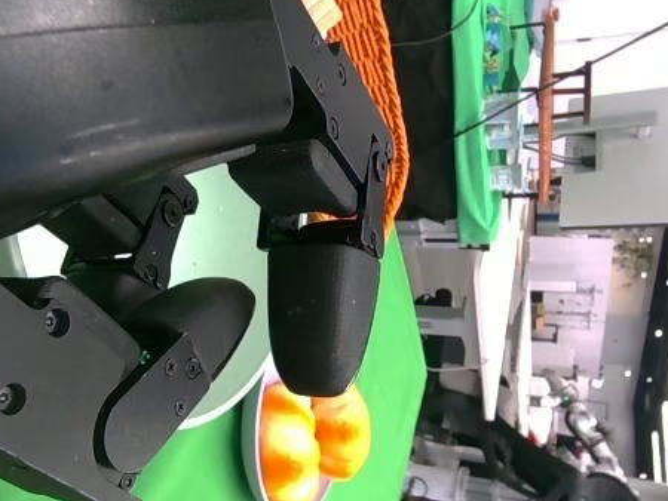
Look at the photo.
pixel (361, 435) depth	0.481 m
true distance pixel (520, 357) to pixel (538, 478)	0.744 m
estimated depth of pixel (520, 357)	2.557 m
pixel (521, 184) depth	1.083 m
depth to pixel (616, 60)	1.834 m
